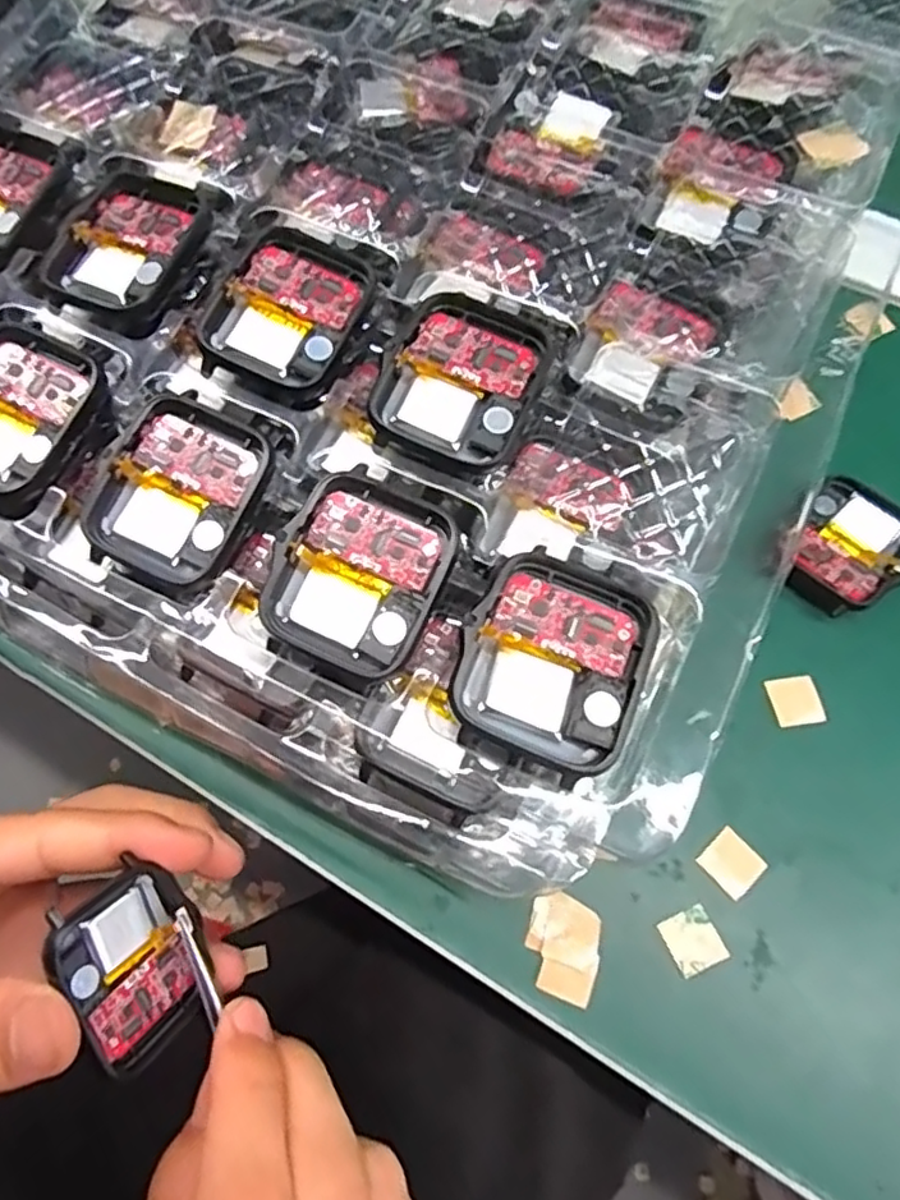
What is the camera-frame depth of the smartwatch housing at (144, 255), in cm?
20.1
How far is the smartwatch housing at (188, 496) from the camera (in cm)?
17.6
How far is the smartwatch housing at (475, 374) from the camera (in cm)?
18.2
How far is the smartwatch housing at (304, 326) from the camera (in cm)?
19.0
